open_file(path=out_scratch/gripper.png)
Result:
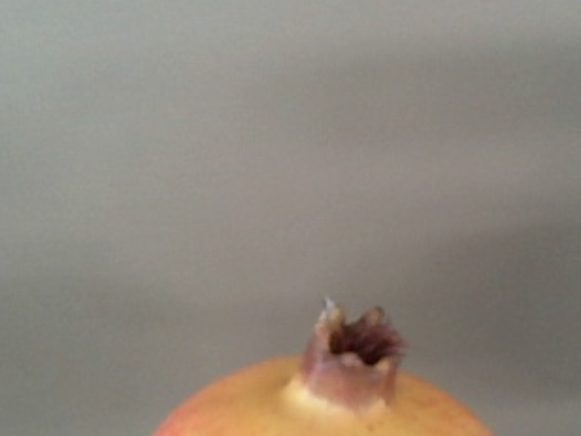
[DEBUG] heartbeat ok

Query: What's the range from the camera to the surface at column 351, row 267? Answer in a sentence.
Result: In camera coordinates, the surface at column 351, row 267 has a depth of 291 millimeters.
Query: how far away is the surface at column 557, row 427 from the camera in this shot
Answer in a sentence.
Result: The surface at column 557, row 427 lies at roughly 305 millimeters from the camera.
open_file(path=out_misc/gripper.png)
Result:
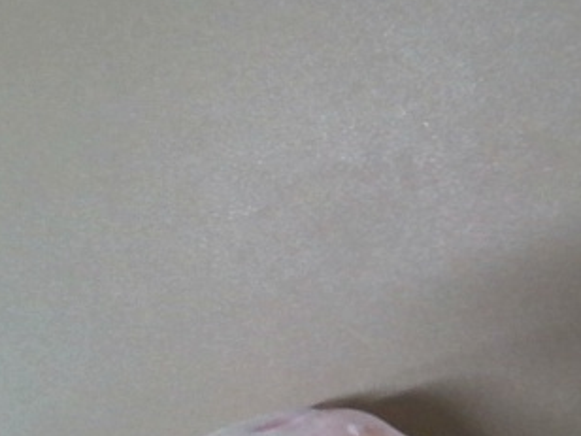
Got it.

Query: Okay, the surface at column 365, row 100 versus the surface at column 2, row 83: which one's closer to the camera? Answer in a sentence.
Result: Between the surface at column 365, row 100 and the surface at column 2, row 83, the one more in the foreground is the surface at column 365, row 100.
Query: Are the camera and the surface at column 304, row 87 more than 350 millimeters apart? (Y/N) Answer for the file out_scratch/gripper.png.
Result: N
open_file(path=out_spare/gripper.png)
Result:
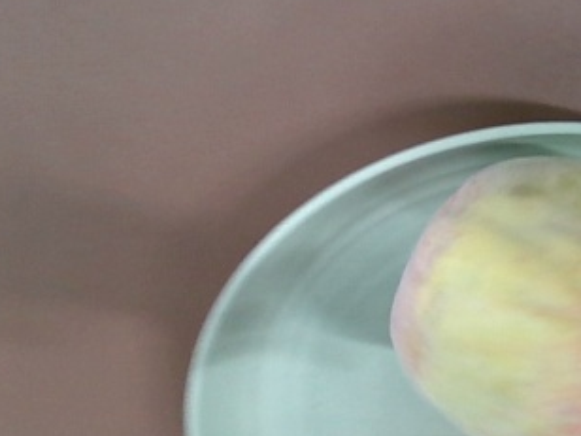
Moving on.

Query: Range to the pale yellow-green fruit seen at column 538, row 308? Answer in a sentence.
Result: The image puts the pale yellow-green fruit seen at column 538, row 308 at a depth of 165 millimeters.
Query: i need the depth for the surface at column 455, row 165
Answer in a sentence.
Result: The estimated depth of the surface at column 455, row 165 from the camera is 208 millimeters.
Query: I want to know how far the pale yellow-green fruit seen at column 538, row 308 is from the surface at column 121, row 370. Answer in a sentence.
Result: The estimated distance from the surface at column 121, row 370 to the pale yellow-green fruit seen at column 538, row 308 is 160 millimeters.
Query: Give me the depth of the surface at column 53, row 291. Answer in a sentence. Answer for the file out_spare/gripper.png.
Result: The range from the camera to the surface at column 53, row 291 is 260 millimeters.
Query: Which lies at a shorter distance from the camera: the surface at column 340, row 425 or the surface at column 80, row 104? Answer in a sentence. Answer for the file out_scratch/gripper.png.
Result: Checking the surface at column 340, row 425 against the surface at column 80, row 104, the one with less depth is the surface at column 340, row 425.
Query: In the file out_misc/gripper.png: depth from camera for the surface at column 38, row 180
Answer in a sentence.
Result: The surface at column 38, row 180 lies at roughly 217 millimeters from the camera.
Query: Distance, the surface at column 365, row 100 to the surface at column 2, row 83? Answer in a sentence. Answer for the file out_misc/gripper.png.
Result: The surface at column 2, row 83 lies at a distance from the surface at column 365, row 100 of about 108 millimeters.
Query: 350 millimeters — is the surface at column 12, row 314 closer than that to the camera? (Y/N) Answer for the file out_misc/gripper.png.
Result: Y
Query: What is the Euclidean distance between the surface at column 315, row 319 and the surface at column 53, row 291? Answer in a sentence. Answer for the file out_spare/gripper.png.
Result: Going straight from the surface at column 315, row 319 to the surface at column 53, row 291 covers 91 millimeters.
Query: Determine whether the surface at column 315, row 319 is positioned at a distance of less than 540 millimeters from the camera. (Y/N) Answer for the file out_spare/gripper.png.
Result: Y
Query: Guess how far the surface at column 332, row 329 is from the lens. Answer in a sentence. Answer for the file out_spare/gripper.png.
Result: Relative to the camera, the surface at column 332, row 329 sits at a depth of 245 millimeters.
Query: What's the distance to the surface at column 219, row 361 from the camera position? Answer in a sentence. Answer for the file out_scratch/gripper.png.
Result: From the lens, the surface at column 219, row 361 is about 306 millimeters away.
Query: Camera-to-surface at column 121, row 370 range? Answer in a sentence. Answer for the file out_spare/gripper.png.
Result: Seen from the camera, the surface at column 121, row 370 lies at a depth of 268 millimeters.
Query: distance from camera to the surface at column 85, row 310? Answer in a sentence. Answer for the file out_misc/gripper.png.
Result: The z-distance from the camera to the surface at column 85, row 310 is 211 millimeters.
